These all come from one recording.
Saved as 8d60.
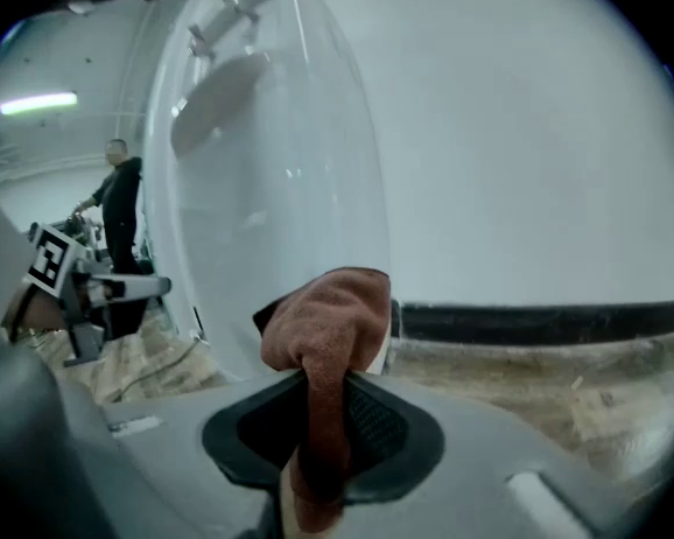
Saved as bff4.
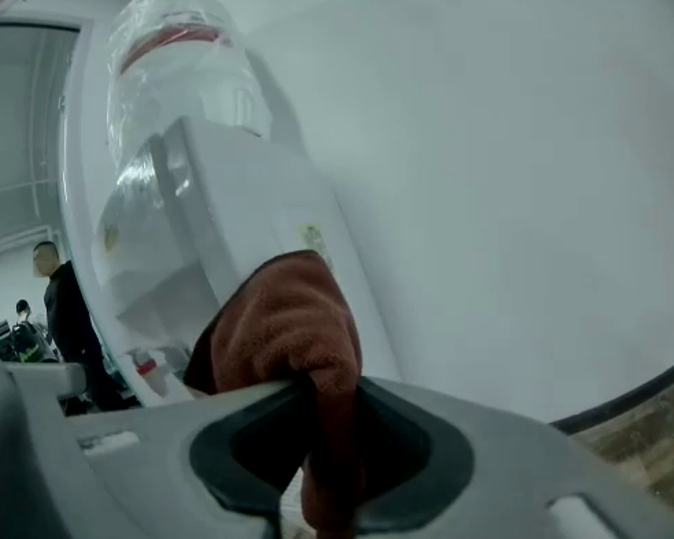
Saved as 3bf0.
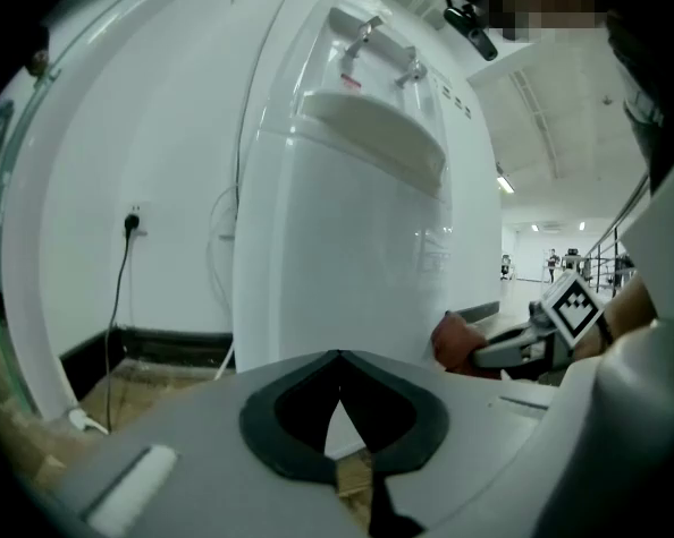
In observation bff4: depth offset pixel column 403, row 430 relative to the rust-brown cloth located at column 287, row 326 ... -3.8 cm
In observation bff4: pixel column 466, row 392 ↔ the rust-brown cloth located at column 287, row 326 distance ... 49.3 cm
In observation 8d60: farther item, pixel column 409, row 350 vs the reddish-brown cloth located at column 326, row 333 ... pixel column 409, row 350
